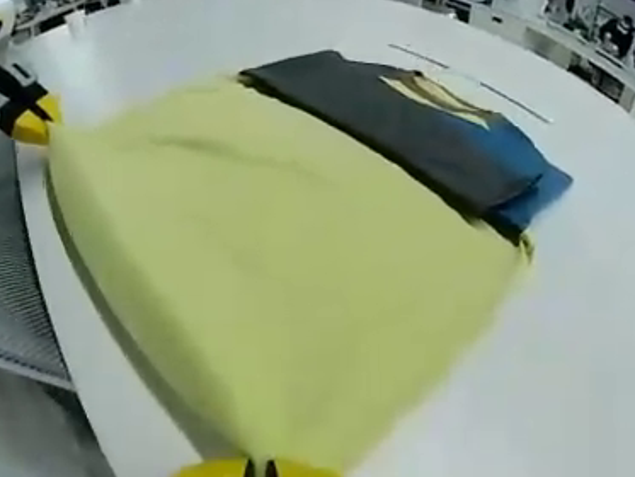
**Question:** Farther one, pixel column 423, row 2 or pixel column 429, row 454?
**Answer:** That's pixel column 423, row 2.

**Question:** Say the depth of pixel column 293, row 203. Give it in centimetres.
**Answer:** About 21.2 centimetres.

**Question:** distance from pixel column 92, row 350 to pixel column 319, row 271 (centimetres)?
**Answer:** It's about 12.4 centimetres.

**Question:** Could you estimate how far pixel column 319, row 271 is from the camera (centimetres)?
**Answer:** It's about 17.6 centimetres away.

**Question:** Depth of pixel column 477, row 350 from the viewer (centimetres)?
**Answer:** Approximately 15.9 centimetres.

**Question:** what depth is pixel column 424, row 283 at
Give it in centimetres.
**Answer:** Roughly 17.9 centimetres.

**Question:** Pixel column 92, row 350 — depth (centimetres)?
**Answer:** About 15.2 centimetres.

